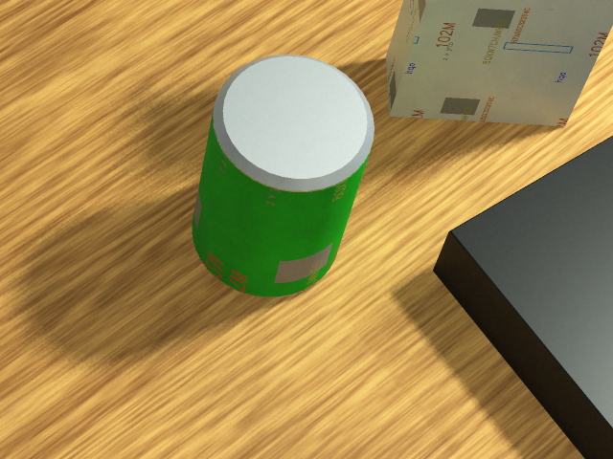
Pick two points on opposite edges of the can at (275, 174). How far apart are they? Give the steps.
Real size ≈ 7.2 cm
Opposite edges: (205, 152), (354, 199)
Size in pixels = sqrt((354 - 205)^2 + (199 - 152)^2) = 156 px
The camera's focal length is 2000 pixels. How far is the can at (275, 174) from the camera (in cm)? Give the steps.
Depth = focal length * real size / size in pixels = 2000 * 7.2 / 156 = 92.3 cm
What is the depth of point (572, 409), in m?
0.95
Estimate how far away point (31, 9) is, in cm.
104.8
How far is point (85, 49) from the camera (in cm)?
104.0
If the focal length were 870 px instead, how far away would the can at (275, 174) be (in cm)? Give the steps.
Depth = focal length * real size / size in pixels = 870 * 7.2 / 156 = 40.2 cm
